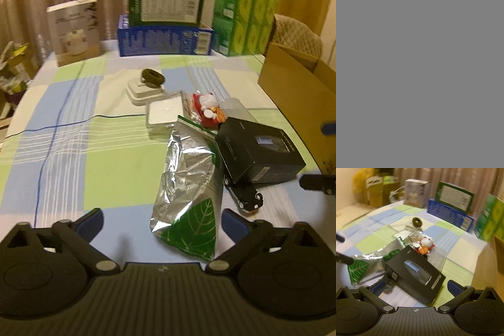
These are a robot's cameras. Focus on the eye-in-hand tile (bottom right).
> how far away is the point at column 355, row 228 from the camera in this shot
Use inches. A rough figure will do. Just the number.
14
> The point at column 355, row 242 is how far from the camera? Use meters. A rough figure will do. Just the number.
0.30
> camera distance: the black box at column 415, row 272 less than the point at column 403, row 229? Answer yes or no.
yes
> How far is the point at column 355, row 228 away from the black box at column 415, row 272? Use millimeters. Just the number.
359
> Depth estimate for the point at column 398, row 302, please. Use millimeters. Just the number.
193
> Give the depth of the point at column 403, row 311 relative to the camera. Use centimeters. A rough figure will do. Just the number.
5
